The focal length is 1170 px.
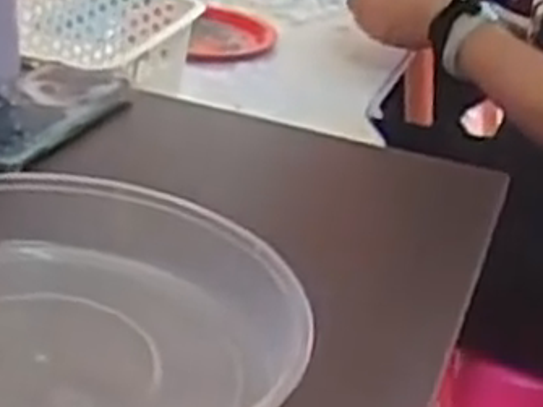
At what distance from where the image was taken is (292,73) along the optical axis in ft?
4.035

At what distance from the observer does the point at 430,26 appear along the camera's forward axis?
1163 millimetres

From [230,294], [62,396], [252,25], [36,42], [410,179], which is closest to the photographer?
[62,396]

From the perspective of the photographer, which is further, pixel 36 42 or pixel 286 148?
pixel 36 42

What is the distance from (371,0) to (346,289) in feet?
1.346

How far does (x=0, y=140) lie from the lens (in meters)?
0.731

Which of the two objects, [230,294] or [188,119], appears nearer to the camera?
[230,294]

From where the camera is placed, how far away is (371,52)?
1.304 meters

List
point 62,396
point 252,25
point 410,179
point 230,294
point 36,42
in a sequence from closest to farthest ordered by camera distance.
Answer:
point 62,396, point 230,294, point 410,179, point 36,42, point 252,25

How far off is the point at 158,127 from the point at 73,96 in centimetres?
6.7

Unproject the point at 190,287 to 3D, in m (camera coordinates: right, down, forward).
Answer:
(-0.042, 0.043, 0.609)

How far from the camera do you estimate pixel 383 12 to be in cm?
120.9

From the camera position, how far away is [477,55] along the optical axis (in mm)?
1110

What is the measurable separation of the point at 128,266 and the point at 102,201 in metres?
0.037

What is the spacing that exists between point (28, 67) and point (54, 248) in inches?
11.66

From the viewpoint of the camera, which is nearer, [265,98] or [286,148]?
[286,148]

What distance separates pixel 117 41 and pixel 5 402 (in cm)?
67.4

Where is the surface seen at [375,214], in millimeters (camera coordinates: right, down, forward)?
(75, 8, 864)

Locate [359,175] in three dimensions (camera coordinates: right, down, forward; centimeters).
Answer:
(6.1, -2.0, 82.8)

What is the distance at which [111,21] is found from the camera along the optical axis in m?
1.106

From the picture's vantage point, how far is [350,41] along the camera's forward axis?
1.351m

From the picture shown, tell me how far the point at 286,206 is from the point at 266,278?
30.5cm

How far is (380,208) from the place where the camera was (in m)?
0.855
